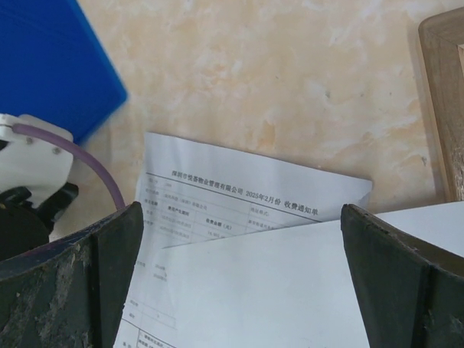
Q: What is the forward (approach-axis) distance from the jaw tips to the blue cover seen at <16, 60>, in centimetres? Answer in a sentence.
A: The blue cover seen at <16, 60> lies ahead of the gripper tips, along the gripper axis, by 27.6 cm.
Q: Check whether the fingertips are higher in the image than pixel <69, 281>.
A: Yes.
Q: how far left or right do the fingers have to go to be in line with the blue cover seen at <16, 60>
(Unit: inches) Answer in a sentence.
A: To be in line with the blue cover seen at <16, 60>, the fingertips should slide 11.0 in to the left.
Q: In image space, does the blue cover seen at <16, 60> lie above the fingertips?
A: Yes.
